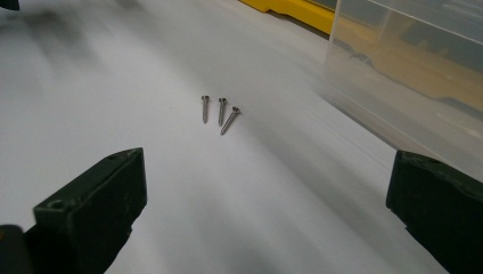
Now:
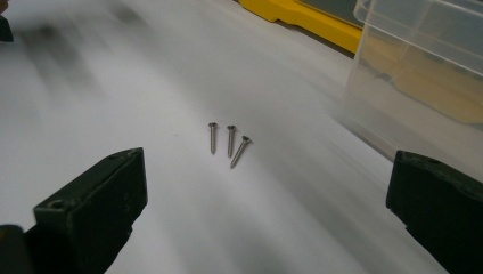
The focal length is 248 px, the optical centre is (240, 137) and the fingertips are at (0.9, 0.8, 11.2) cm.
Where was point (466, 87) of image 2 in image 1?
[435, 64]
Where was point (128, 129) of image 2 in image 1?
[126, 103]
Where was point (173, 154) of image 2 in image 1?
[168, 124]
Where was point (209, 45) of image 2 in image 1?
[204, 31]
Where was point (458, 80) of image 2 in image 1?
[429, 58]
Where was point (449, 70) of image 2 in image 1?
[422, 50]
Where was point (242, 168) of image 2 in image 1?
[231, 135]
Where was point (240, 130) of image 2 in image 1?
[230, 103]
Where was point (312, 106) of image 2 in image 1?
[297, 83]
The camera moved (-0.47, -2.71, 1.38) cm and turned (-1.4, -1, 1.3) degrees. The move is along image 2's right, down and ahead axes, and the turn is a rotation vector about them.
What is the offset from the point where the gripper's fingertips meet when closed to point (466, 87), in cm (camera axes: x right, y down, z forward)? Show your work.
In image 1: (435, 64)
Lens distortion: small
Corrected for the turn = (435, 64) rotated by (1.4, 1, -1.3) degrees = (442, 52)
Shift in y = 52 - 87 = -35 px
Pixels from centre = 52 - 137 = -85 px
Depth = (focal length · move down - pixels from centre · move ahead) / shift = (248 · (-2.71) - (-85) · 1.38) / (-35) = (-672.08 - (-117.3)) / (-35) = -554.78 / (-35) = 15.9 cm
Right of the camera = (x - centre x) · depth / focal length = (466 - 240) · 15.9 / 248 = 14.5 cm
Down from the camera = (y - centre y) · depth / focal length = (87 - 137) · 15.9 / 248 = -3.2 cm
From the fingertips = (right, down, depth) - fingertips = (14.5, -3.2, 15.9) - (0.9, 0.8, 11.2) = (13.6, -4.0, 4.7) cm
Would the fingertips close on that exact spot? no
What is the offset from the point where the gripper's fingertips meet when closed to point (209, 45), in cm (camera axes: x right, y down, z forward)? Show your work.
In image 1: (204, 31)
Lens distortion: small
Corrected for the turn = (204, 31) rotated by (1.4, 1, -1.3) degrees = (206, 25)
Shift in y = 25 - 45 = -20 px
Pixels from centre = 25 - 137 = -112 px
Depth = (focal length · move down - pixels from centre · move ahead) / shift = (248 · (-2.71) - (-112) · 1.38) / (-20) = (-672.08 - (-154.56)) / (-20) = -517.52 / (-20) = 25.9 cm
Right of the camera = (x - centre x) · depth / focal length = (209 - 240) · 25.9 / 248 = -3.2 cm
Down from the camera = (y - centre y) · depth / focal length = (45 - 137) · 25.9 / 248 = -9.6 cm
From the fingertips = (right, down, depth) - fingertips = (-3.2, -9.6, 25.9) - (0.9, 0.8, 11.2) = (-4.1, -10.4, 14.7) cm
Would the fingertips close on that exact spot? no
